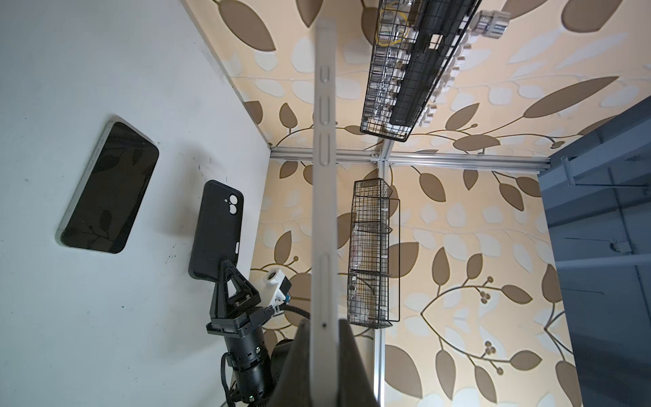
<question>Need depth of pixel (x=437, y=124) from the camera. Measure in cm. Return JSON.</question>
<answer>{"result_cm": 65.5}</answer>
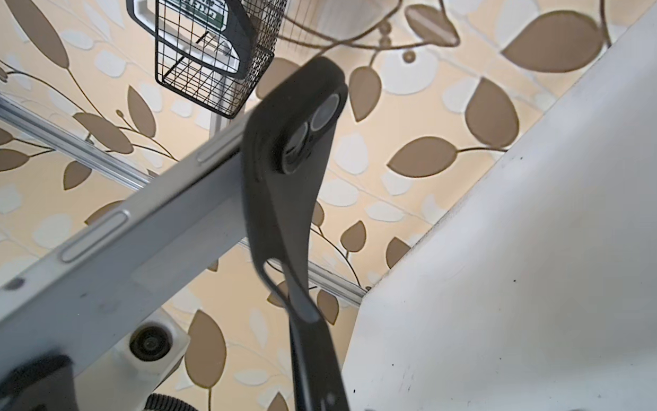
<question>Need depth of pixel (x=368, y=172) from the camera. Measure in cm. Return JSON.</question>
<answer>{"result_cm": 64.3}</answer>
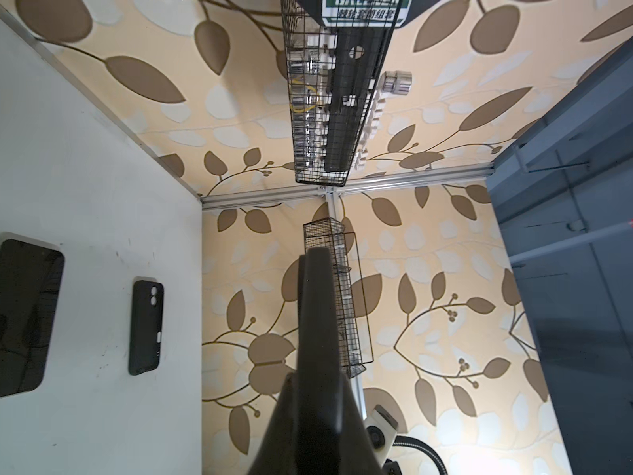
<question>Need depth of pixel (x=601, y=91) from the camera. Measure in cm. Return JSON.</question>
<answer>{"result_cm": 184.1}</answer>
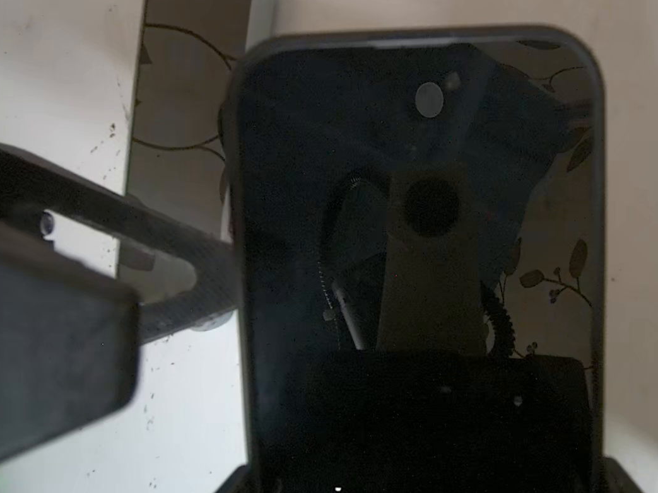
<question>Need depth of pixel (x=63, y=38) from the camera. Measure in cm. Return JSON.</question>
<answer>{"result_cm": 28.7}</answer>
